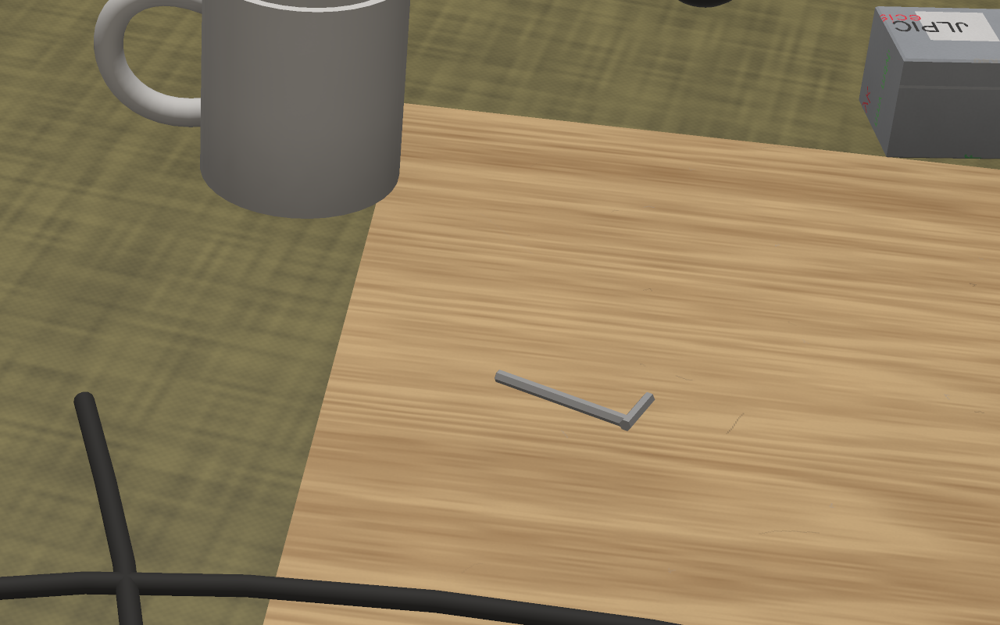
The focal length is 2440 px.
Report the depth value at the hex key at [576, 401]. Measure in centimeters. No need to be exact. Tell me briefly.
Close to 74 cm.
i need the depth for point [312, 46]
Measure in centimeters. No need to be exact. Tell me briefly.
It's 79 cm away.
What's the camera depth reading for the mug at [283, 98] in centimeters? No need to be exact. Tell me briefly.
About 80 cm.
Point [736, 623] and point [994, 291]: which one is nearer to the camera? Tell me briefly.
Point [736, 623], it seems.
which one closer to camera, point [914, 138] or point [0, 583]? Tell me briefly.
Point [0, 583] is nearer.
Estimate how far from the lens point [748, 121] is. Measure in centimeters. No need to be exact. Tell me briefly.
Estimated at 91 cm.
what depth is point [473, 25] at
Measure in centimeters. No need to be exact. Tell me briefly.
The depth is 96 cm.
